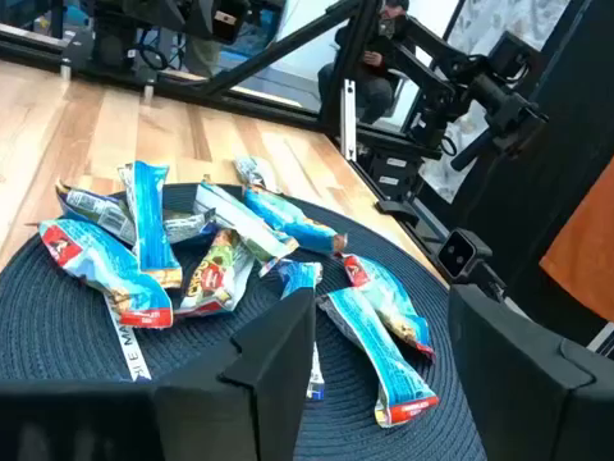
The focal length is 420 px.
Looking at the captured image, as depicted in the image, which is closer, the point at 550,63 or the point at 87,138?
the point at 87,138

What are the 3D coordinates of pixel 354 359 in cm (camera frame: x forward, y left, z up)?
(30.6, -3.6, -9.6)

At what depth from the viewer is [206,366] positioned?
0.215ft

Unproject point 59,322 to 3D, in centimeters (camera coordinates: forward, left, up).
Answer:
(26.3, 14.8, -5.5)

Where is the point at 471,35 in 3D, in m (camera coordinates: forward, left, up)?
(2.623, -1.080, 1.282)

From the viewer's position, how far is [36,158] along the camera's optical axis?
415 mm

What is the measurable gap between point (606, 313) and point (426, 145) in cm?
140.2

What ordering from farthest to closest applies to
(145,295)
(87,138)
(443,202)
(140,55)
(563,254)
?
(443,202), (563,254), (140,55), (87,138), (145,295)

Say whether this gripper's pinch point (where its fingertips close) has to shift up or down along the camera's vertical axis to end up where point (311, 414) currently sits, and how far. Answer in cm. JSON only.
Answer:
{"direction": "down", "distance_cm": 9.3}

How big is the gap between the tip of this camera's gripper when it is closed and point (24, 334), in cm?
23.2

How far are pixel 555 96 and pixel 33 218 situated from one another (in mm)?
2315

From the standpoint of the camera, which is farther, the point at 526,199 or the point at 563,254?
the point at 526,199

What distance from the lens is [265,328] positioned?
0.079 metres

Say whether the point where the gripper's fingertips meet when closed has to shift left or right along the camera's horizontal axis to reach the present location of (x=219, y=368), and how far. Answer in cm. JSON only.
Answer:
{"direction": "left", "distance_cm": 3.4}

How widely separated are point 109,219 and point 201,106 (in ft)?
1.356

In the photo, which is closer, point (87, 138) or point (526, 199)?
point (87, 138)

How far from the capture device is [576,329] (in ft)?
5.854

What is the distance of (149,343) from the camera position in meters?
0.267

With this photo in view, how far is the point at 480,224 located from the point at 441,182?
47.2 centimetres

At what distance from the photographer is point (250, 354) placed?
0.226 ft

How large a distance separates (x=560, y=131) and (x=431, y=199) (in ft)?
3.287

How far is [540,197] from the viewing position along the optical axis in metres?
2.025

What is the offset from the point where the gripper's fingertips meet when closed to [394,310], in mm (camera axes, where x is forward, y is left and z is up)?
(231, -52, -46)

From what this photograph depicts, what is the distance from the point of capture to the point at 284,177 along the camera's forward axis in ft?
1.837

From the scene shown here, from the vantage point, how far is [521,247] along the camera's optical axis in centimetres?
210.3

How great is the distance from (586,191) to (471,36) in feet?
4.539

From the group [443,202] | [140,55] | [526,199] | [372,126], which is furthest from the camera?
[443,202]
